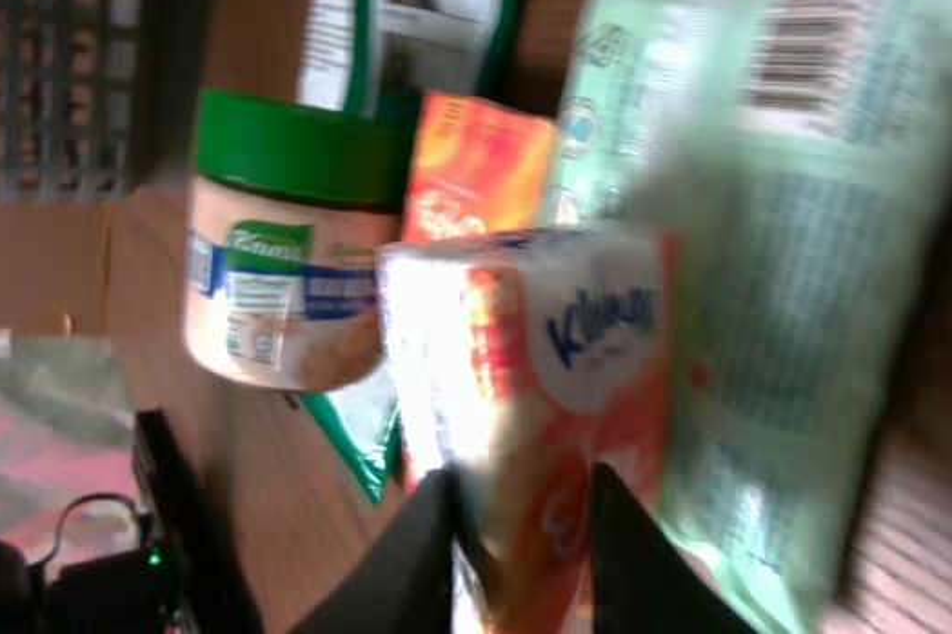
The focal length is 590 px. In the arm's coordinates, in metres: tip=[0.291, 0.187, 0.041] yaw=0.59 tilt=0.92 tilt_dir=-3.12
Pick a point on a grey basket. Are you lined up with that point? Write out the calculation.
Grey basket: at (39, 37)
Going straight down, the gripper lands at: (698, 463)
Gap right in the picture ≈ -0.396 m
Gap up in the picture ≈ 0.204 m
Picture right, in the arm's axes = (cos(yaw), sin(yaw)) = (cos(0.59), sin(0.59)) = (0.831, 0.556)
Picture up, in the arm's axes = (-sin(yaw), cos(yaw)) = (-0.556, 0.831)
Move = gap right × picture right + gap up × picture up = -0.396 × (0.831, 0.556) + 0.204 × (-0.556, 0.831) = (-0.443, -0.051) m
New position = tip + move = (0.291, 0.187) + (-0.443, -0.051) = (-0.152, 0.136) m
Distance to move = √((-0.443)² + (-0.051)²) = 0.446 m
Lined up (within 0.02 m)? 0.446 ≥ 0.02, so no
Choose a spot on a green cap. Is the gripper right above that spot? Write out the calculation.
Green cap: at (313, 153)
Going straight down, the gripper lands at: (698, 463)
Gap right in the picture ≈ -0.087 m
Gap up in the picture ≈ 0.077 m
Picture right, in the arm's axes = (cos(yaw), sin(yaw)) = (cos(0.59), sin(0.59)) = (0.831, 0.556)
Picture up, in the arm's axes = (-sin(yaw), cos(yaw)) = (-0.556, 0.831)
Move = gap right × picture right + gap up × picture up = -0.087 × (0.831, 0.556) + 0.077 × (-0.556, 0.831) = (-0.115, 0.016) m
New position = tip + move = (0.291, 0.187) + (-0.115, 0.016) = (0.176, 0.203) m
Distance to move = √((-0.115)² + 0.016²) = 0.116 m
Lined up (within 0.02 m)? 0.116 ≥ 0.02, so no
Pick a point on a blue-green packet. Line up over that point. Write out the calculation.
Blue-green packet: at (778, 100)
Going straight down, the gripper lands at: (698, 463)
Gap right in the picture ≈ 0.028 m
Gap up in the picture ≈ 0.069 m
Picture right, in the arm's axes = (cos(yaw), sin(yaw)) = (cos(0.59), sin(0.59)) = (0.831, 0.556)
Picture up, in the arm's axes = (-sin(yaw), cos(yaw)) = (-0.556, 0.831)
Move = gap right × picture right + gap up × picture up = 0.028 × (0.831, 0.556) + 0.069 × (-0.556, 0.831) = (-0.015, 0.073) m
New position = tip + move = (0.291, 0.187) + (-0.015, 0.073) = (0.276, 0.260) m
Distance to move = √((-0.015)² + 0.073²) = 0.075 m
Lined up already (within 0.02 m)? 0.075 ≥ 0.02, so no
